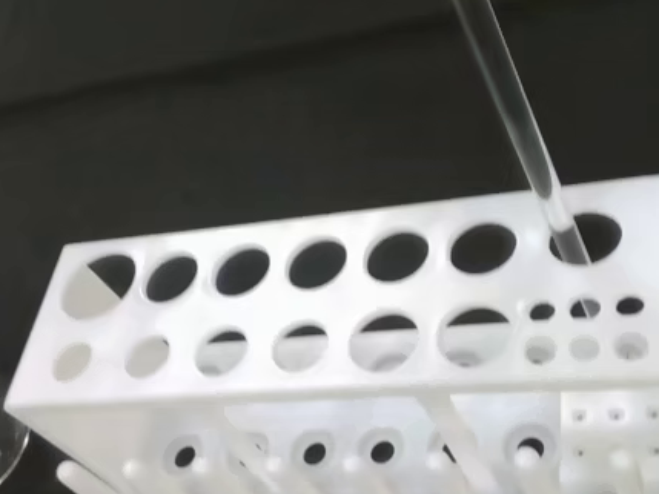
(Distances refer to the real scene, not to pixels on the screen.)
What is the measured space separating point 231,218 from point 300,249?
0.15 meters

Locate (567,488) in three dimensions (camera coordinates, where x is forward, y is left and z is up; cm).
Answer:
(31.5, -8.1, -8.2)

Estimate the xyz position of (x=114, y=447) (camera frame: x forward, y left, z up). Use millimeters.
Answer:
(378, 86, -80)

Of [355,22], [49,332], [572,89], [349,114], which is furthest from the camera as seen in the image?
[355,22]

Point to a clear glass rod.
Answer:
(490, 60)

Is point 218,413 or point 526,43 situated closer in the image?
point 218,413

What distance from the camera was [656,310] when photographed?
0.26 metres

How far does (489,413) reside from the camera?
35.2 centimetres

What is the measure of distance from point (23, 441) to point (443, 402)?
23.5 cm

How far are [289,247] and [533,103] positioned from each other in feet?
0.58

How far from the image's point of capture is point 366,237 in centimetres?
31.5

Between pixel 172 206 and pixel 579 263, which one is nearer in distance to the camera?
pixel 579 263

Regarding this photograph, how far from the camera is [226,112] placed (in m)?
0.52

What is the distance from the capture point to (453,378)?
26.9cm

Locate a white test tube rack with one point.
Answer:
[366, 368]

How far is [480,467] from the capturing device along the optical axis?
1.030 feet

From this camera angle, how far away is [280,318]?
0.31m

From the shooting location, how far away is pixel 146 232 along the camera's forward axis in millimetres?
488

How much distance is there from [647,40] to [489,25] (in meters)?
0.24
